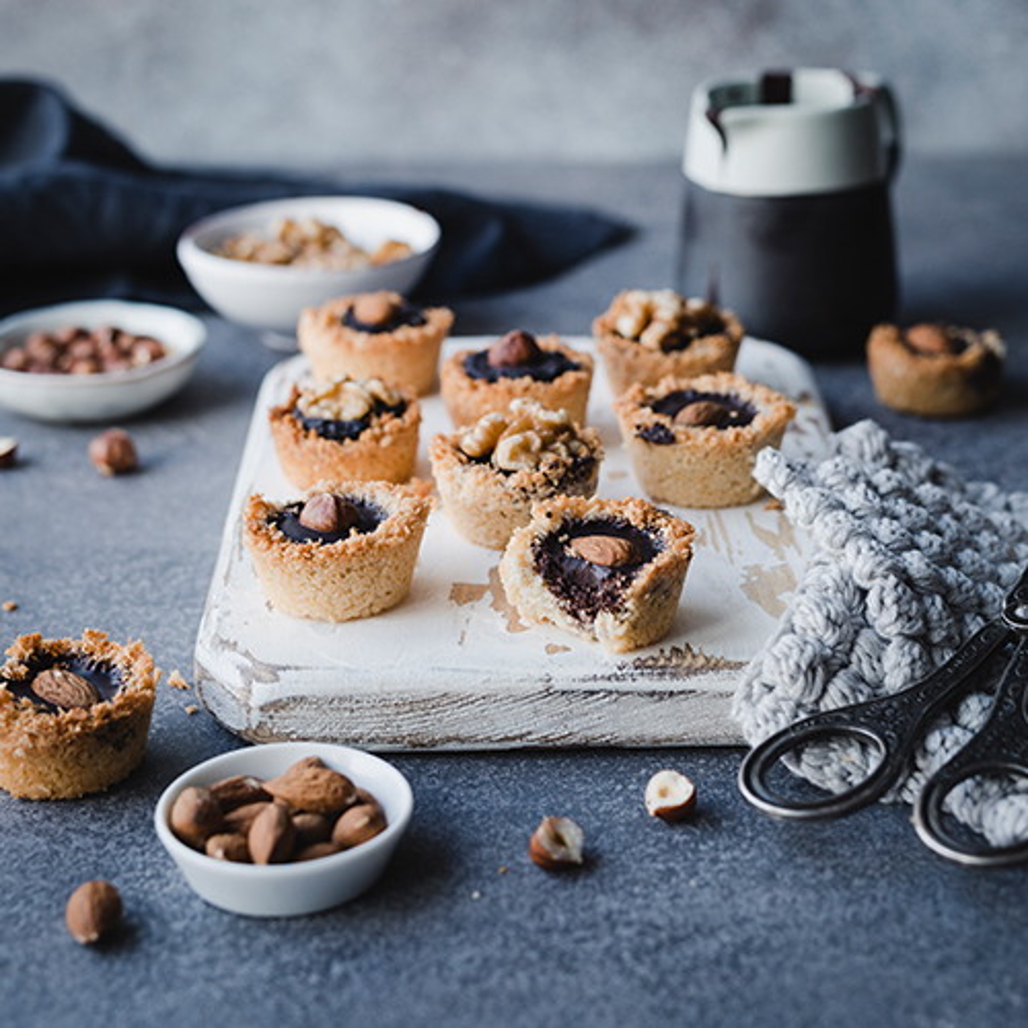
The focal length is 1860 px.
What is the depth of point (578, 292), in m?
0.99
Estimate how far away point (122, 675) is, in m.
0.56
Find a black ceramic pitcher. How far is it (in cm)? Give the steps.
Pixel: (792, 206)
Opposite edges: (780, 72), (806, 354)
Size in the image = √((806 - 780)² + (354 - 72)²) = 283 px
Physical size ≈ 12.5 cm
Distance = focal length × physical size / size in the image = 1860 × 12.5 / 283 = 82.2 cm
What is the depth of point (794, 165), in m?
0.80
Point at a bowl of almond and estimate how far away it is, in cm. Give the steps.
Pixel: (284, 827)
Opposite edges: (161, 839), (412, 813)
Size in the image = √((412 - 161)² + (839 - 813)²) = 252 px
Physical size ≈ 6.9 cm
Distance = focal length × physical size / size in the image = 1860 × 6.9 / 252 = 50.9 cm
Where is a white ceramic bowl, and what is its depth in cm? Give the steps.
Pixel: (303, 282)
Opposite edges: (190, 276), (438, 235)
Size in the image = √((438 - 190)² + (276 - 235)²) = 251 px
Physical size ≈ 11.6 cm
Distance = focal length × physical size / size in the image = 1860 × 11.6 / 251 = 86.0 cm
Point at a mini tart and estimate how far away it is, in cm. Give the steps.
Pixel: (597, 584)
Opposite edges: (500, 564), (683, 576)
Size in the image = √((683 - 500)² + (576 - 564)²) = 183 px
Physical size ≈ 5.7 cm
Distance = focal length × physical size / size in the image = 1860 × 5.7 / 183 = 57.9 cm
